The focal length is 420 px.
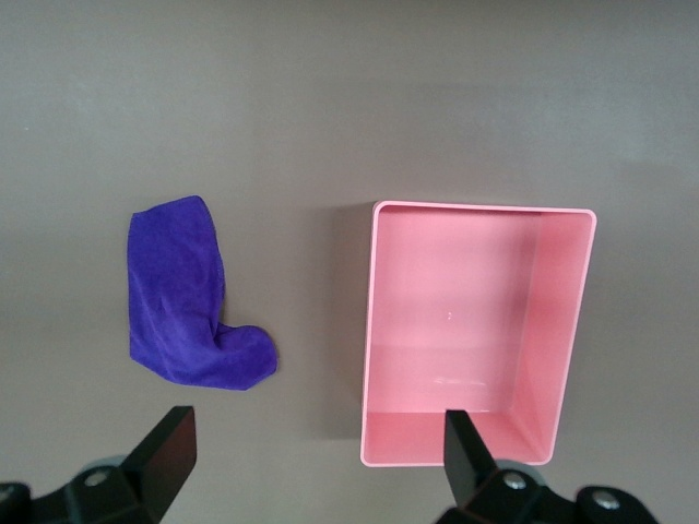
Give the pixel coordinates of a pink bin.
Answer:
[371,328]

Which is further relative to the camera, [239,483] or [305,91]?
[239,483]

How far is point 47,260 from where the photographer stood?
52.5 centimetres

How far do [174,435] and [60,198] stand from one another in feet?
1.633

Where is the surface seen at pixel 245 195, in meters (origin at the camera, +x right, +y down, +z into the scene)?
(-0.132, -0.083, 0.520)

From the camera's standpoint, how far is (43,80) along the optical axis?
47.5 centimetres

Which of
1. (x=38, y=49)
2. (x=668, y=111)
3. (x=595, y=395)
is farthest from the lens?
(x=595, y=395)

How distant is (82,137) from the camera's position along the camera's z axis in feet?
1.615

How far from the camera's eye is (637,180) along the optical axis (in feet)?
1.783

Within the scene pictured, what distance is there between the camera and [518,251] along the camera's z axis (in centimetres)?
55.5

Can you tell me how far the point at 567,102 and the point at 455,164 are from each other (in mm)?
155

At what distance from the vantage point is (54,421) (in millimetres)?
579

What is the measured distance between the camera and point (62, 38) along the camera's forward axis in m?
0.466

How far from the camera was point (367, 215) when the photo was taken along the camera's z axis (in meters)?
0.534

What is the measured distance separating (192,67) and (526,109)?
400mm

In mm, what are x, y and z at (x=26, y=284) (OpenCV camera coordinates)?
(-413, 26, 531)

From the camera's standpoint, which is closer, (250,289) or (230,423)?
(250,289)

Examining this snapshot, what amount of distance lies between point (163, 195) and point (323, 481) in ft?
1.527

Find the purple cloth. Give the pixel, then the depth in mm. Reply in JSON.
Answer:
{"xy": [186, 295], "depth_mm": 527}
